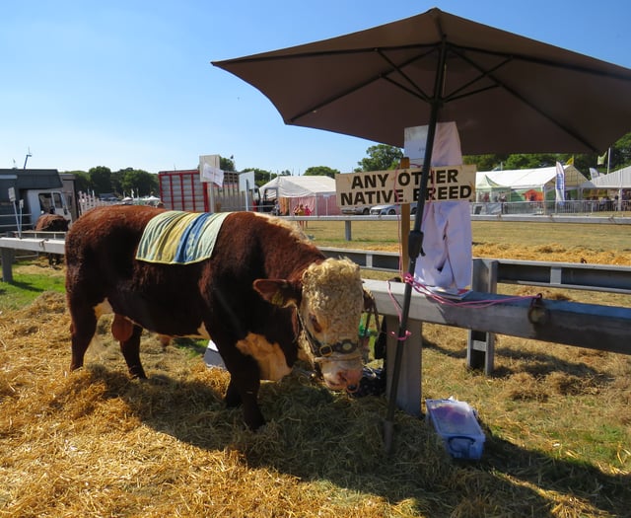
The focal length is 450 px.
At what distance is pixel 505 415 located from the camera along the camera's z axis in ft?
11.7

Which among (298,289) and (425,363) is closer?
(298,289)

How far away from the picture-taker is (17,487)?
9.06ft

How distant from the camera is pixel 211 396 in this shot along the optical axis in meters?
3.97

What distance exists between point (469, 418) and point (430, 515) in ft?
2.96

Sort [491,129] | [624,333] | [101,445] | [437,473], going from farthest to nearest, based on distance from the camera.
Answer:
[491,129], [101,445], [437,473], [624,333]

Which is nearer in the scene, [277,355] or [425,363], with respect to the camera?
[277,355]

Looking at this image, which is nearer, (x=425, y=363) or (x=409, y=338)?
(x=409, y=338)

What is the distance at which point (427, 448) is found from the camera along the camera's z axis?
2.84m

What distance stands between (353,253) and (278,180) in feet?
125

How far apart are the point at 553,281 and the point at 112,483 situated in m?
4.09

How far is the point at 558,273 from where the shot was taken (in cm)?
433

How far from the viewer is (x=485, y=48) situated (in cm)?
272

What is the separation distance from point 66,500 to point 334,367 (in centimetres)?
178

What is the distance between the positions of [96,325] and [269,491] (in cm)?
280

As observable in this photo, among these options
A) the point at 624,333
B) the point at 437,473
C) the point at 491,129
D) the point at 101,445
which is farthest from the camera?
the point at 491,129

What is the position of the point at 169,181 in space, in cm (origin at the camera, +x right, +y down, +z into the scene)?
(-754, -401, 2297)

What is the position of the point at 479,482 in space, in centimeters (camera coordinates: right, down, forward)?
(96, 131, 261)

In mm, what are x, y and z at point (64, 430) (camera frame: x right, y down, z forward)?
(-1950, 1333, 3465)

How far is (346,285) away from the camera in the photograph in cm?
270

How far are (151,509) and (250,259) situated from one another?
167 centimetres

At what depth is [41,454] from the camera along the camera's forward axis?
3148 mm

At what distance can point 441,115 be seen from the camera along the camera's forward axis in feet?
12.4
